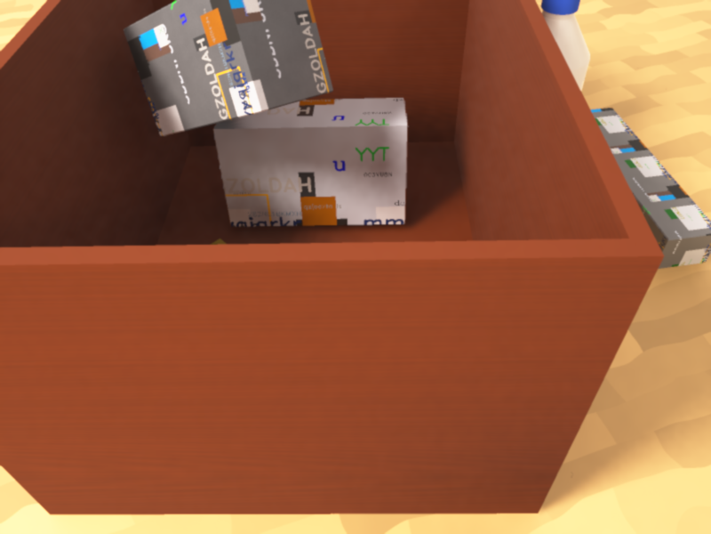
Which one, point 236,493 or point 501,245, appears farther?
point 236,493

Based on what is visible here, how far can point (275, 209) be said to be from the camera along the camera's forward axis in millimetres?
518

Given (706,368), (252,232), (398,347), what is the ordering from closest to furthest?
(398,347), (706,368), (252,232)

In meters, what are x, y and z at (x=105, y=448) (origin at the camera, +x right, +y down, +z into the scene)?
(-0.128, 0.093, 0.302)

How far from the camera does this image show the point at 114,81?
0.445 meters

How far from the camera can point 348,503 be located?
0.349 m

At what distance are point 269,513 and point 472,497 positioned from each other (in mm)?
123

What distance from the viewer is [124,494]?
0.343 metres

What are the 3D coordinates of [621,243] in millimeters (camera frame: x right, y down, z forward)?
(93, -8, 205)

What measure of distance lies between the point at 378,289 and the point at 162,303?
0.265 ft

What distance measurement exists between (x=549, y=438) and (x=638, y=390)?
162mm

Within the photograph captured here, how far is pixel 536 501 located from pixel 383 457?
106mm

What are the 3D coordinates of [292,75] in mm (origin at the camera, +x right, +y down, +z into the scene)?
(-41, -124, 382)

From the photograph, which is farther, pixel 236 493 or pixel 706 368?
pixel 706 368

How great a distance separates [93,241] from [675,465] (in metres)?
0.413

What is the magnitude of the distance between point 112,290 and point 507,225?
10.19 inches

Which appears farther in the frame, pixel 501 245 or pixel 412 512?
pixel 412 512

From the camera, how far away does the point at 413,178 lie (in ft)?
1.923

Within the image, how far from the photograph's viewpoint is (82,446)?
301 mm

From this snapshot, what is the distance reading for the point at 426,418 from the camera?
0.914 feet

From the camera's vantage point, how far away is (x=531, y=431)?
0.939 ft

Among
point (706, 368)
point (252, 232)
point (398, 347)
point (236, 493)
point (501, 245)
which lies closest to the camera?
point (501, 245)

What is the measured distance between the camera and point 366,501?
0.347 metres
